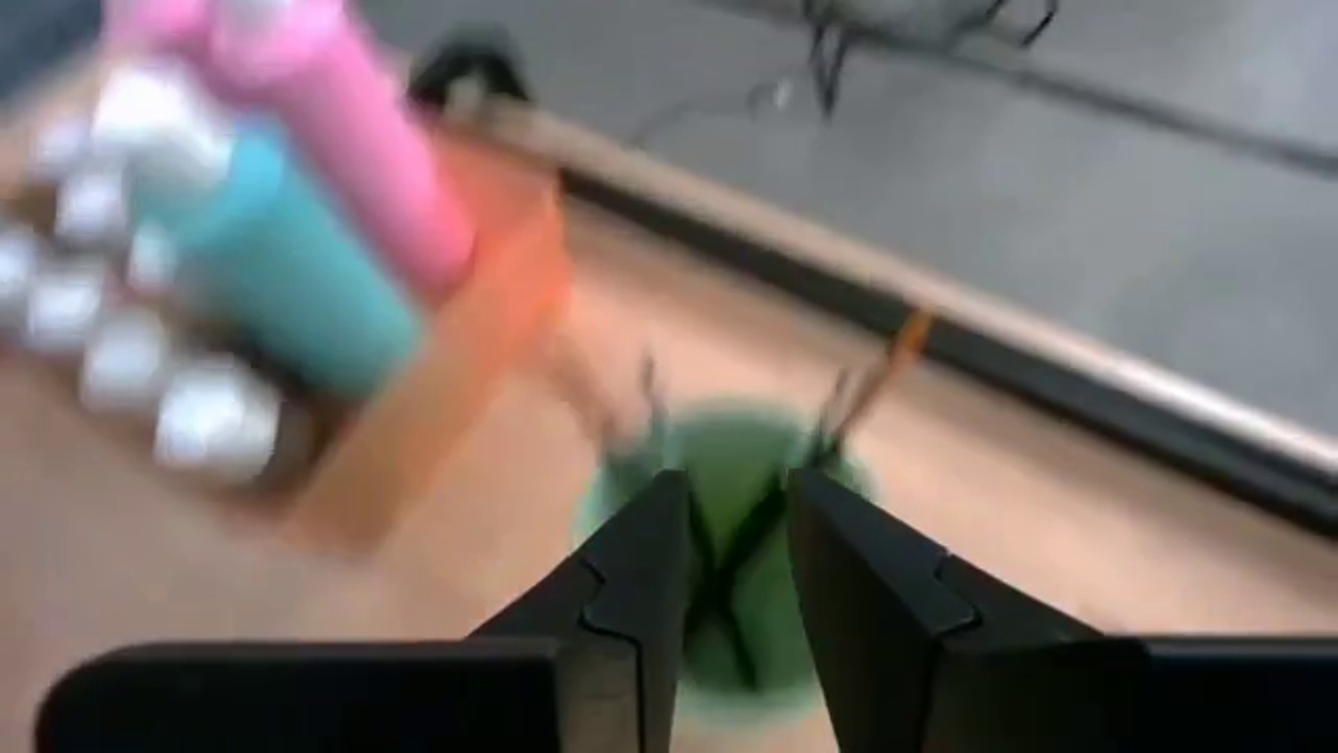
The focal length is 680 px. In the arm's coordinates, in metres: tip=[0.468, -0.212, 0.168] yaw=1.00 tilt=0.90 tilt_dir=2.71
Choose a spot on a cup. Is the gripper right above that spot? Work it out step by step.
Cup: pixel (741, 438)
Going straight down, the gripper lands at: (789, 651)
Offset right in the image ≈ -0.006 m
Offset up in the image ≈ 0.043 m
Image right, in the arm's axes = (cos(yaw), sin(yaw)) = (cos(1.00), sin(1.00)) = (0.540, 0.841)
Image up, in the arm's axes = (-sin(yaw), cos(yaw)) = (-0.841, 0.540)
Move = offset right × image right + offset up × image up = -0.006 × (0.540, 0.841) + 0.043 × (-0.841, 0.540) = (-0.039, 0.018) m
Goal = tip + move = (0.468, -0.212) + (-0.039, 0.018) = (0.429, -0.194) m
Length of the move = √((-0.039)² + 0.018²) = 0.043 m
Lined up (within 0.02 m)? 0.043 ≥ 0.02, so no
